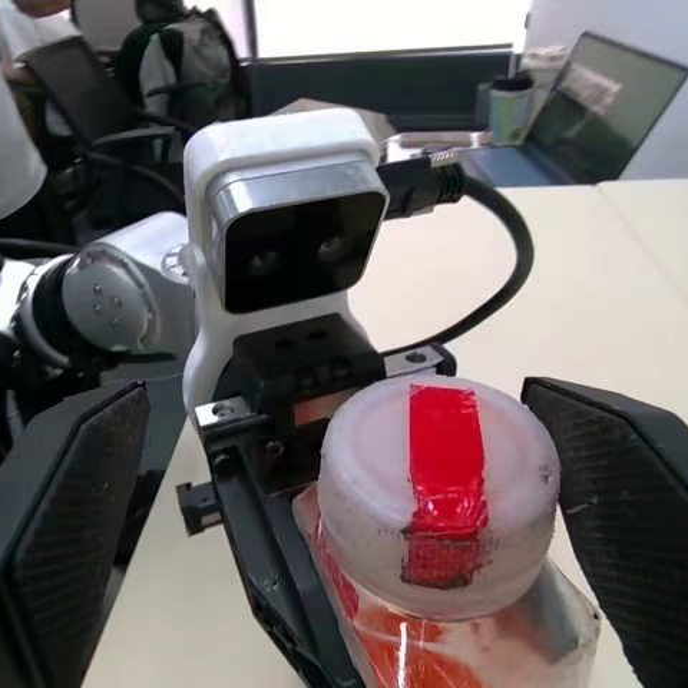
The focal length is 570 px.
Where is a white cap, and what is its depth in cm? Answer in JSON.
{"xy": [367, 500], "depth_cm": 8.6}
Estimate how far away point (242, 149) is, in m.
0.13
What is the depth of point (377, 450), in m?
0.09
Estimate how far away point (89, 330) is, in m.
0.30
